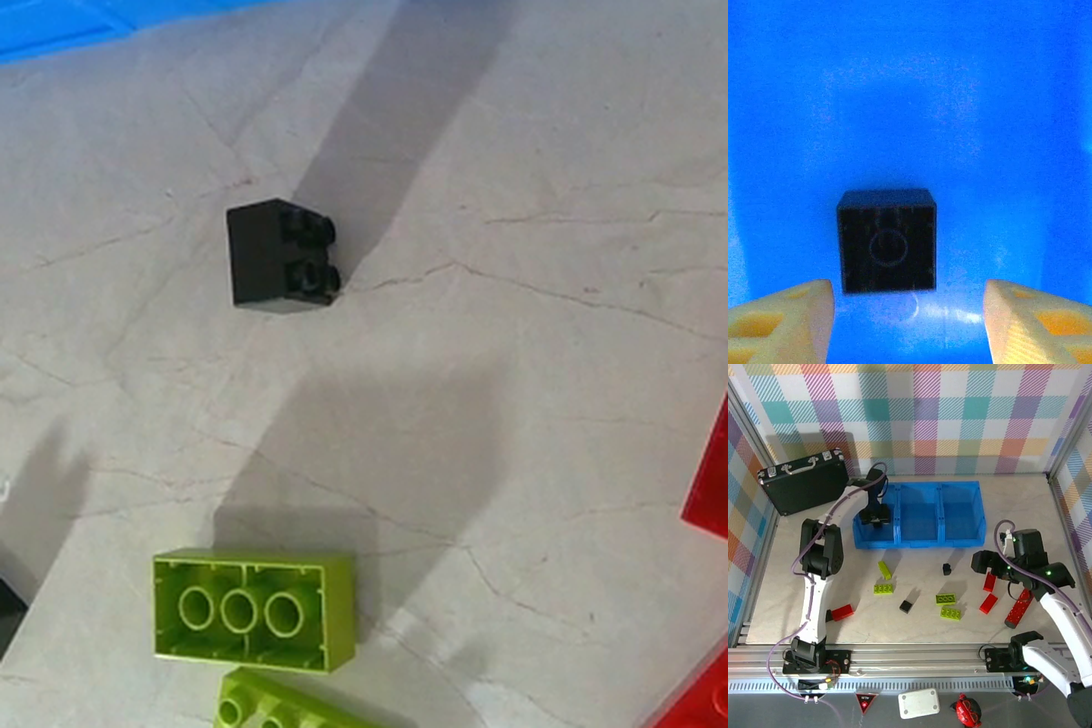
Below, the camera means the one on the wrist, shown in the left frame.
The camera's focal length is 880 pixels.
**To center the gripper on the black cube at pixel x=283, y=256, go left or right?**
left

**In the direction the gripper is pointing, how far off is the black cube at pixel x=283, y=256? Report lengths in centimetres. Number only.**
17.4

